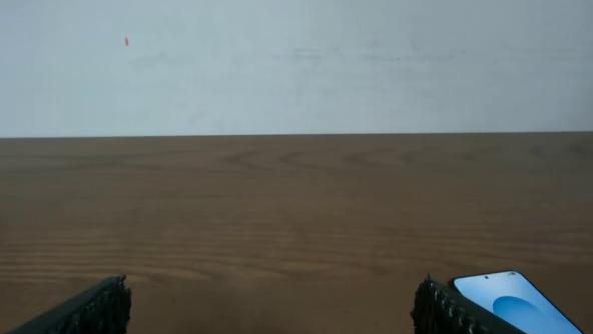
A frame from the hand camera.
What's the straight-line gap from fingertip to the phone? [centimeters]
29.4 cm

